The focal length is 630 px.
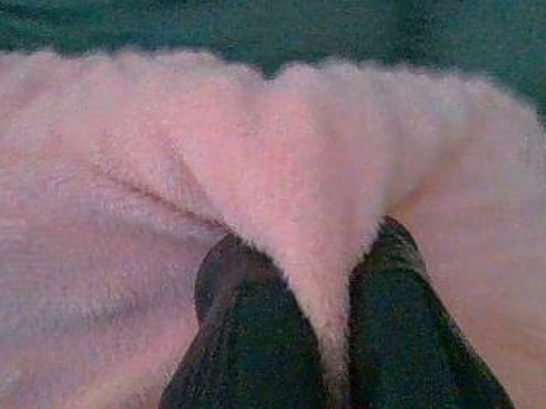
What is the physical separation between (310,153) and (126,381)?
43 mm

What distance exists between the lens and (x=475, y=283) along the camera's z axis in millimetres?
117

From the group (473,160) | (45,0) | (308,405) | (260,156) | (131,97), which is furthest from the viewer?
(45,0)

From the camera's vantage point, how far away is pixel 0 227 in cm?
10.5

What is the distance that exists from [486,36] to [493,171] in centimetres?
46.7

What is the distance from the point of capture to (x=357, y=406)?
0.064 m

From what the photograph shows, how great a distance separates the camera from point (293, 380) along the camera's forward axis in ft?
0.205

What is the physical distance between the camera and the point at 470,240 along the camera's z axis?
12.5cm

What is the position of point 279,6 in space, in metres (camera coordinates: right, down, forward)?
(0.005, -0.171, 0.547)

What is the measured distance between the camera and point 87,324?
0.325 ft

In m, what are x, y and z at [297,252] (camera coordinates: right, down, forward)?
(0.003, 0.006, 0.075)

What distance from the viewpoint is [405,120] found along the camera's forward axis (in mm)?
130

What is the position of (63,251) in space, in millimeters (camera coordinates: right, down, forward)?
(-35, 8, 104)

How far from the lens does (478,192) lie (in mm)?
135

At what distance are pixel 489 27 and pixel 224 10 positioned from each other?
235 mm

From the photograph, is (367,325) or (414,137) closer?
(367,325)

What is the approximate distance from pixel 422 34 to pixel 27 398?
0.543 metres

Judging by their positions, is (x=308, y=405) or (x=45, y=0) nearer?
(x=308, y=405)

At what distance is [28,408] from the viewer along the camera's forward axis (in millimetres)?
92

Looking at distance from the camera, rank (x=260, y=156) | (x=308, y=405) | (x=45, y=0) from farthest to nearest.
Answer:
(x=45, y=0)
(x=260, y=156)
(x=308, y=405)

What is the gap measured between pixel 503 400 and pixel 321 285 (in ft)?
0.073

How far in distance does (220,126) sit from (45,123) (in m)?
0.040

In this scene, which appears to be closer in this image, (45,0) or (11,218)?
(11,218)
